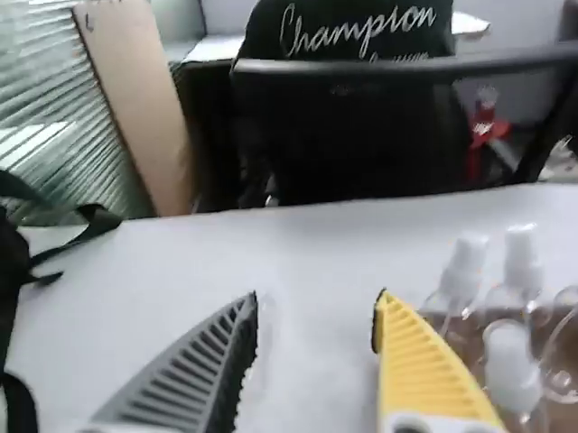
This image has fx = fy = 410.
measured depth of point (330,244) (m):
0.485
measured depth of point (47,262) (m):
0.522
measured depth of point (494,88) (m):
0.499
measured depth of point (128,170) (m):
1.061
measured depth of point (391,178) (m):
0.653
